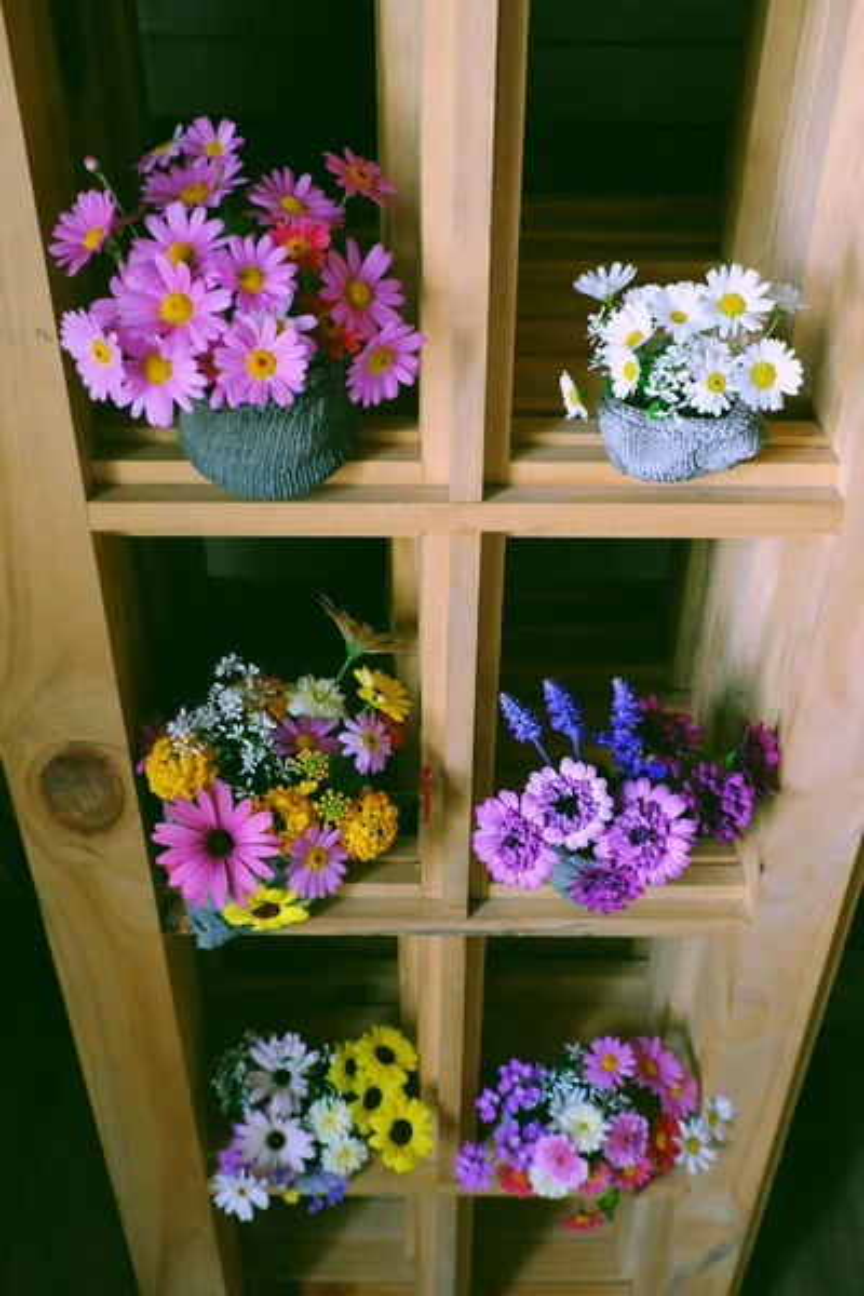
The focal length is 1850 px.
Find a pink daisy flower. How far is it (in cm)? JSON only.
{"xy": [217, 847], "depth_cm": 139.8}
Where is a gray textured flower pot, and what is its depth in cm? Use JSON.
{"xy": [275, 439], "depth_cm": 123.0}
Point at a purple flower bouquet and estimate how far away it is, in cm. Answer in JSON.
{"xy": [618, 800], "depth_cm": 144.0}
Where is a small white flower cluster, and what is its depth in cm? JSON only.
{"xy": [690, 342], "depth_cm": 122.8}
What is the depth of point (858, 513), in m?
1.313
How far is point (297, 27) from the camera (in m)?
1.473
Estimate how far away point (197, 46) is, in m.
1.486
